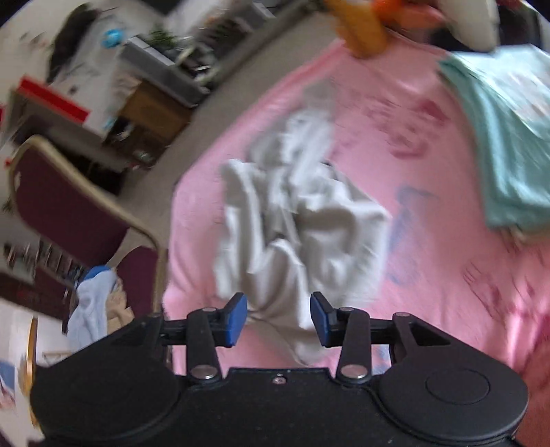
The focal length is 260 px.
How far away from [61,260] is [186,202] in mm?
4573

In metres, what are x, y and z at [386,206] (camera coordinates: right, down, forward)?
(0.112, -0.033, 0.253)

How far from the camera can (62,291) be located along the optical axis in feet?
5.816

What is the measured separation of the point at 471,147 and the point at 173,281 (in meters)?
0.530

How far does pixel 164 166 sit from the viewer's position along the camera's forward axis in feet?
6.611

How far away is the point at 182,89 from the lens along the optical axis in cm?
185.6

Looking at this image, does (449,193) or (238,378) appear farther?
(449,193)

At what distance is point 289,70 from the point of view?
129.5cm

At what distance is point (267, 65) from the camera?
1.521 m

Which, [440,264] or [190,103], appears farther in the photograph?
[190,103]

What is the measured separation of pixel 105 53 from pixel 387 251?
265.5cm

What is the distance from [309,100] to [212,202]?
26.3 centimetres

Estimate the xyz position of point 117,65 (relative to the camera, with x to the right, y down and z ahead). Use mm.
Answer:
(-1484, -1565, 1572)

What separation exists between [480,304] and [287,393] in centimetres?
20.3

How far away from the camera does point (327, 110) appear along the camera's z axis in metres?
0.368

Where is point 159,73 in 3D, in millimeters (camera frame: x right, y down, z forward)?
(-1026, -1399, 1663)

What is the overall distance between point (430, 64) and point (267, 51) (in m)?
1.883

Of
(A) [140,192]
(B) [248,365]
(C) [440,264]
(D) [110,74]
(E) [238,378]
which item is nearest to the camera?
(E) [238,378]

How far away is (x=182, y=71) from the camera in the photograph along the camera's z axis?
1733 mm

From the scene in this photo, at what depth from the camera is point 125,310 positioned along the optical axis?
17.86 inches

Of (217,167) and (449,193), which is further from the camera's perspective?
(217,167)

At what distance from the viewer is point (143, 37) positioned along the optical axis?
1436 mm

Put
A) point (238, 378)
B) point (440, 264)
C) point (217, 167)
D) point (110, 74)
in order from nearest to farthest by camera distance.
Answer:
point (238, 378)
point (440, 264)
point (217, 167)
point (110, 74)
